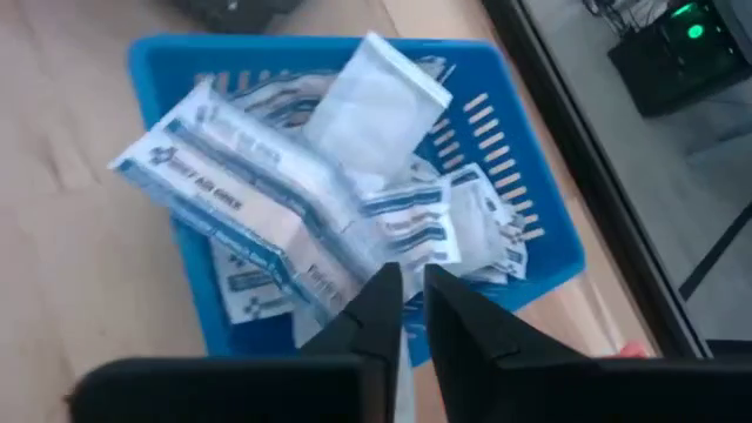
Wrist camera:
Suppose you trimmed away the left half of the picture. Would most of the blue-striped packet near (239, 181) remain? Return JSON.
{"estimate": "no"}
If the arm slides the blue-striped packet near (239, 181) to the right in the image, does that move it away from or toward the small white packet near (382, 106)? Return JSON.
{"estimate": "toward"}
